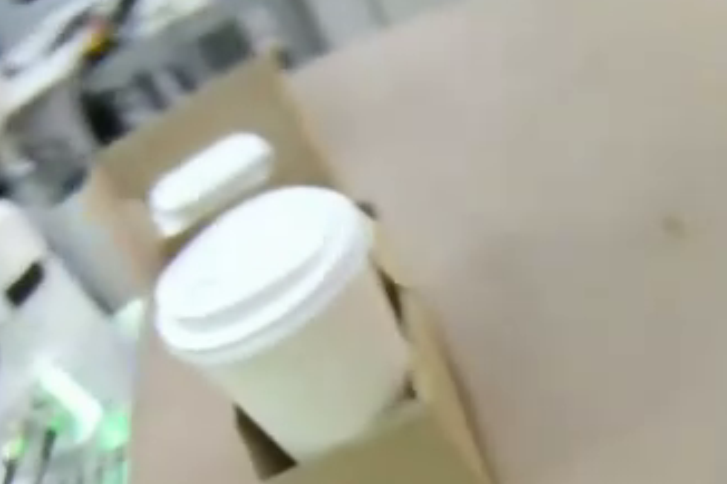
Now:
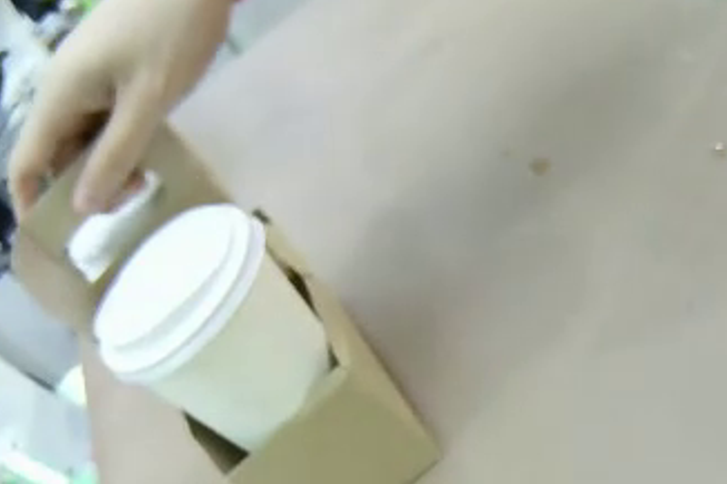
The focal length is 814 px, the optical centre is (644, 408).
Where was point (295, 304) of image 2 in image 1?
[384, 319]
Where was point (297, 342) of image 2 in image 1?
[377, 361]
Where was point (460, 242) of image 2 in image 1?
[572, 286]
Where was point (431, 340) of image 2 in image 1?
[518, 384]
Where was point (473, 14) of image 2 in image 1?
[632, 48]
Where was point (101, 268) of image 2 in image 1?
[179, 226]
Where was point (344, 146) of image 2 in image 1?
[470, 151]
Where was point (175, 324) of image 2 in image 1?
[247, 310]
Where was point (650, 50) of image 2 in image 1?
out of view
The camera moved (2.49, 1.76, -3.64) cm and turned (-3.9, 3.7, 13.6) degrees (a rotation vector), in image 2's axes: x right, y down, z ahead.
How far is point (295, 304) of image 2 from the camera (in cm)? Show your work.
Same point in image 1: (384, 319)
Lens distortion: too large to triangulate
Estimated depth ≈ 34.5 cm
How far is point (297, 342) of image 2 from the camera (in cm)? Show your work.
Same point in image 1: (377, 361)
Lens distortion: too large to triangulate
Estimated depth ≈ 34.3 cm
